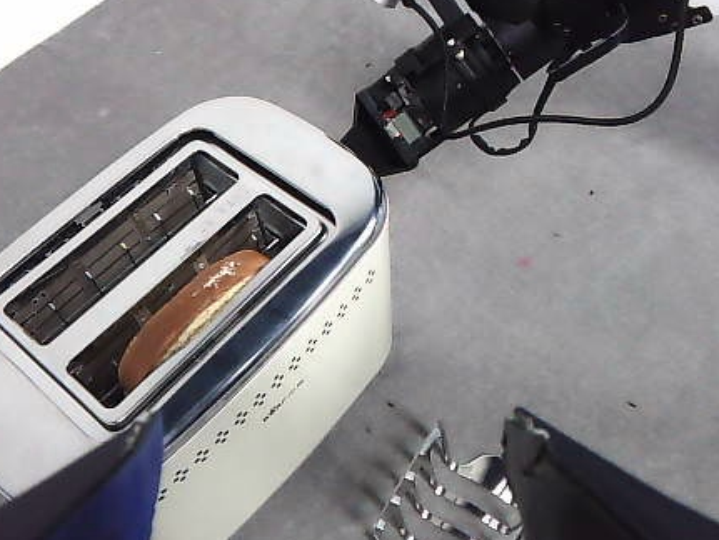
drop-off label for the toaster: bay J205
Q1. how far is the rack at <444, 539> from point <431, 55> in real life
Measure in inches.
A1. Approximately 12.5 in.

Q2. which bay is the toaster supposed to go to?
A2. bay J205

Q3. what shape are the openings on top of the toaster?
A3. they're long, narrow rectangles.

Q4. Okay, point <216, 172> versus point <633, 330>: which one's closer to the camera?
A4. Point <216, 172>.

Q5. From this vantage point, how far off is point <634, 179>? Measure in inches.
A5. Approximately 25.1 in.

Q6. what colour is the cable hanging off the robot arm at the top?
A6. black

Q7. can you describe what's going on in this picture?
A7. a cream and silver two-slot toaster sits on a grey surface, with a piece of bread in one of its slots. a black robot arm reaches in from the top right, and a shiny metal rack is near the bottom. the tips of the gripper holding the camera poke in along the lower edge.

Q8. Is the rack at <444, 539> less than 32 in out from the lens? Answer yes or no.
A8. Yes.

